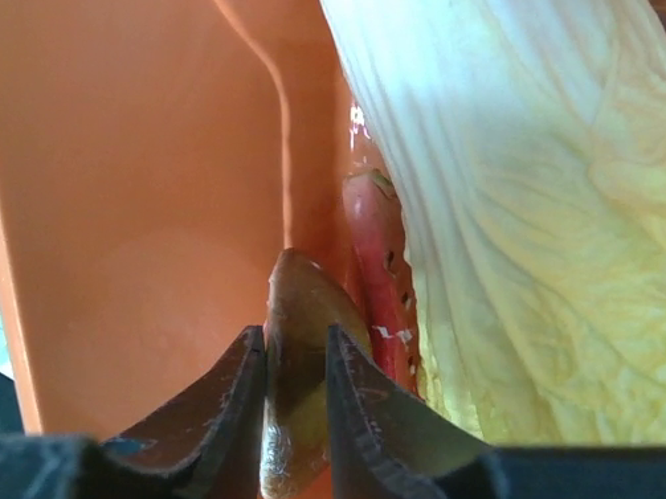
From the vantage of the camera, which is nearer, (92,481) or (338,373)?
(92,481)

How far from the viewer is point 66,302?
130mm

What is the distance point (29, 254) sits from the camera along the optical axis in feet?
0.39

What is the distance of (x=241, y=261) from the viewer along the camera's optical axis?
19.0cm

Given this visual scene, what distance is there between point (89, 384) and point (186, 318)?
1.44 inches

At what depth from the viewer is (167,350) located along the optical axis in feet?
0.54

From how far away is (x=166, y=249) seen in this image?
157 millimetres

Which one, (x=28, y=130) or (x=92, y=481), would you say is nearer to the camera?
(x=92, y=481)

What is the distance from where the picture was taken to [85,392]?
0.456 ft

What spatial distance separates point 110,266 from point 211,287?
42 millimetres

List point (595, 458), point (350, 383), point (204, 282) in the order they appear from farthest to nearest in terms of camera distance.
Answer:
point (204, 282), point (350, 383), point (595, 458)

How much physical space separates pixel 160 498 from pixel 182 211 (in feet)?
0.41

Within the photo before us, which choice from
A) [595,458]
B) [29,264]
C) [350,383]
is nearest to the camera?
[595,458]

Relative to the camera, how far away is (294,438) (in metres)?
0.14

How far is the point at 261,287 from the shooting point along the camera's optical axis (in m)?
0.20

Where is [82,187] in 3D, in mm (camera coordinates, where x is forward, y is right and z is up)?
(129, -58, 14)

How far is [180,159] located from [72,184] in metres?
0.04

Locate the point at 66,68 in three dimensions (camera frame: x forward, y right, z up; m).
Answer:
(0.119, -0.057, 0.039)

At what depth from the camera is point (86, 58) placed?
4.83 inches

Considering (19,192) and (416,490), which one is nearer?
(416,490)

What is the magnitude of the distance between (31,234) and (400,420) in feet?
0.29

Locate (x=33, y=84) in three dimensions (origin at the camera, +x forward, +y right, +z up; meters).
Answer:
(0.113, -0.062, 0.034)

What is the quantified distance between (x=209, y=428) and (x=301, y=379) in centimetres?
6.7
